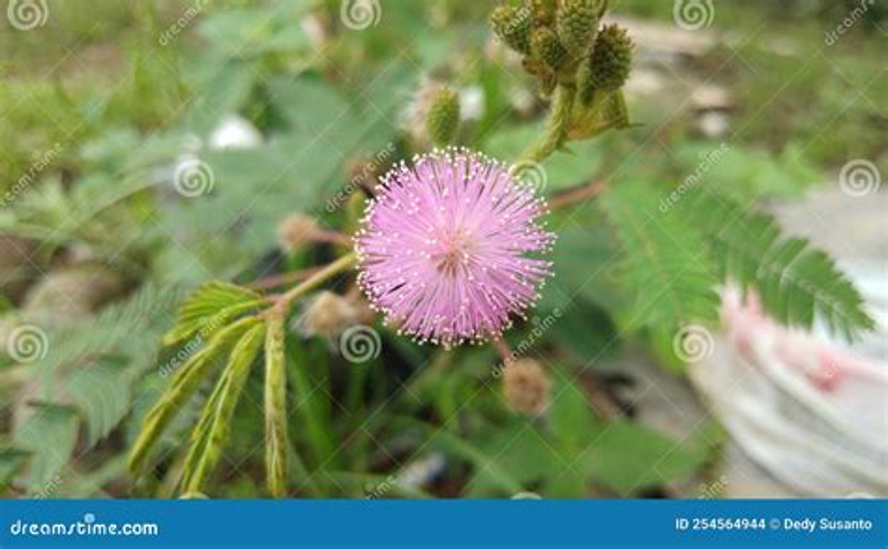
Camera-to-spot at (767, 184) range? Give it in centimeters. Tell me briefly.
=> About 21.6 cm.
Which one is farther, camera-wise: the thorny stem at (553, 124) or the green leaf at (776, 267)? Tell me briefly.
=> The more distant is the green leaf.
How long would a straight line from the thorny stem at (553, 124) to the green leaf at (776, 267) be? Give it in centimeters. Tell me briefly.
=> I get 4.2 cm.
